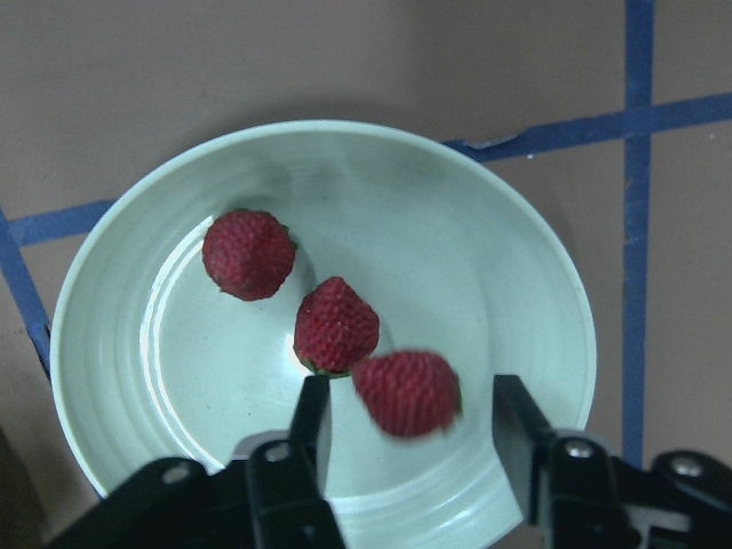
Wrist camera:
Find a pale mint-green plate. Give the pixel, then the depth in cm. -> (170, 275), 19.3 cm
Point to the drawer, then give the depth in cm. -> Not found
Distance of the spot at pixel (418, 93) from the lens? (Unit: cm) Number only. -> 18.5
